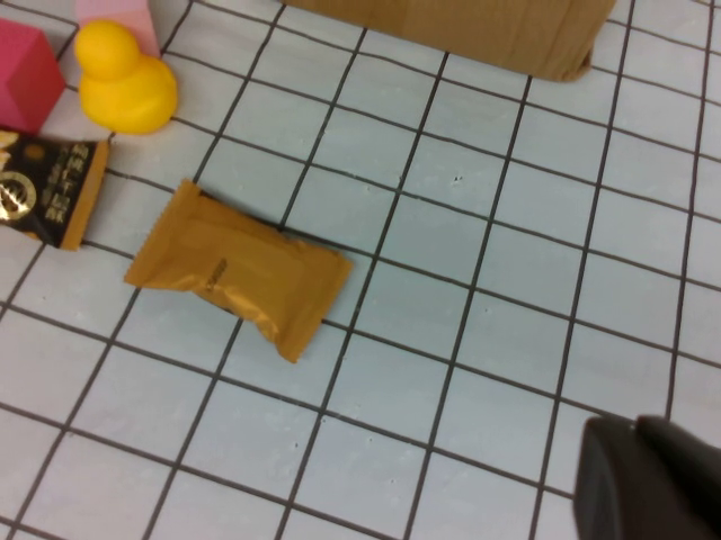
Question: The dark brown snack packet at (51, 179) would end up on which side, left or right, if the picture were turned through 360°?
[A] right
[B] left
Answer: [B]

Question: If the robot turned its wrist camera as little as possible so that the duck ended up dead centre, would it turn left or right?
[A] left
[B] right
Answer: [A]

